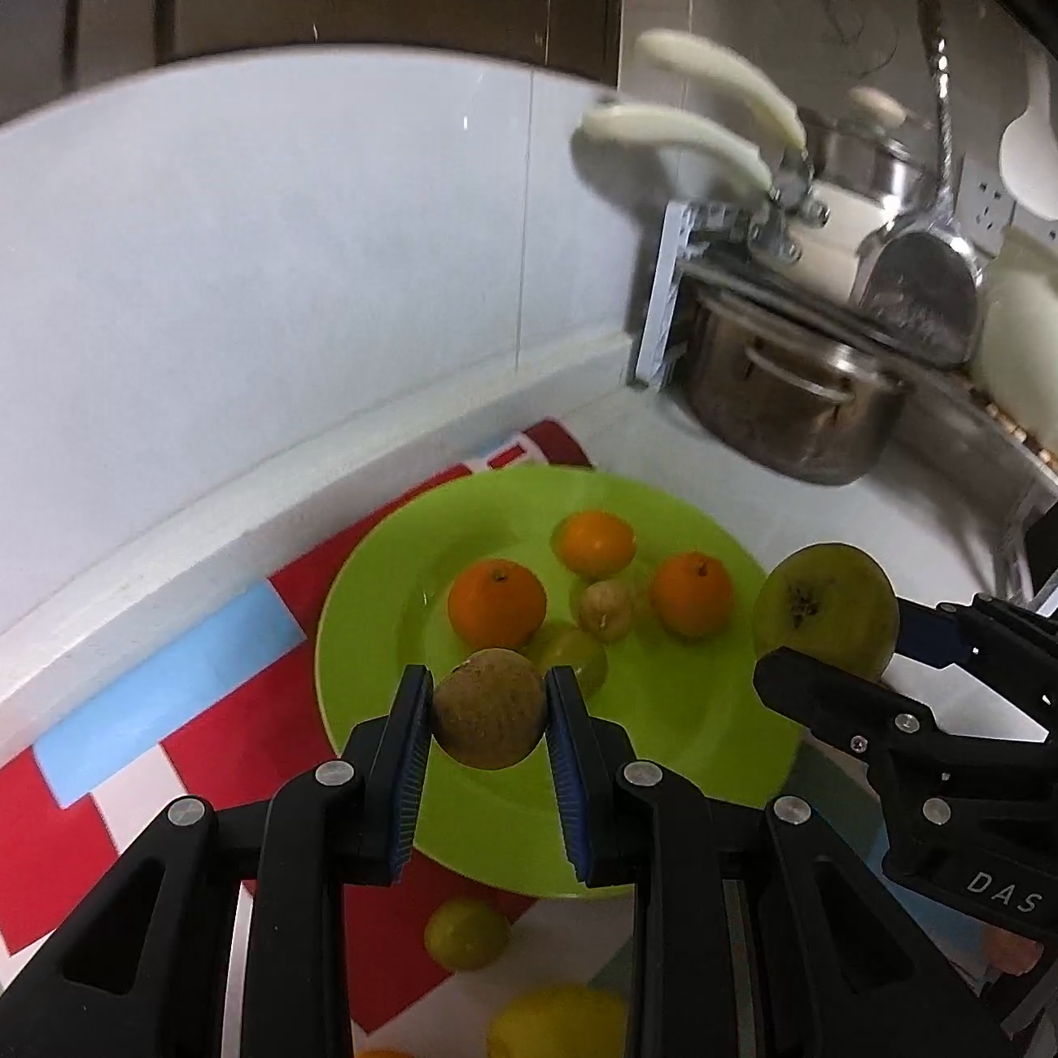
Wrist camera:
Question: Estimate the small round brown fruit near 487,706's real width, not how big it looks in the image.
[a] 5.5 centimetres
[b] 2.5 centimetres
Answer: b

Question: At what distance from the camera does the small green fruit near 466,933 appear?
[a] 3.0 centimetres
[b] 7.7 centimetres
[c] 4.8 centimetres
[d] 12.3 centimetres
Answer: d

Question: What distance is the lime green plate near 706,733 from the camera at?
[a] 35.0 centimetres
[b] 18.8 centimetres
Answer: b

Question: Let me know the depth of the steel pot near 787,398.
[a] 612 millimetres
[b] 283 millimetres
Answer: b

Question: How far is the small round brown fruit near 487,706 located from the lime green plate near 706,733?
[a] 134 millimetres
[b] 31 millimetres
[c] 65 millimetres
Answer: a

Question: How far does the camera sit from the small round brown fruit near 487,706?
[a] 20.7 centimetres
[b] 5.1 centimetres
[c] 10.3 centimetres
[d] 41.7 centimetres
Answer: c

